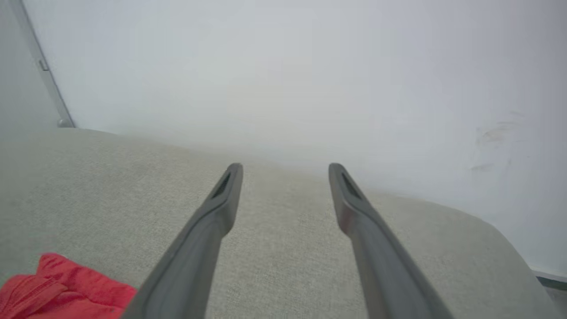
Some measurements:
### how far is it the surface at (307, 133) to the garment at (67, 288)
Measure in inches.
It comes to 20.7in.

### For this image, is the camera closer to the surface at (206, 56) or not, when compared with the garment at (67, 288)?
no

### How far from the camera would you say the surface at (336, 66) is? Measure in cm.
Estimated at 50.1cm.

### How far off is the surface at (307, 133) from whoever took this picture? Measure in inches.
Estimated at 23.7in.

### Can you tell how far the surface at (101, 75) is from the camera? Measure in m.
About 0.703m from the camera.

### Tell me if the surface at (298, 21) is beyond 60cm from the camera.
no

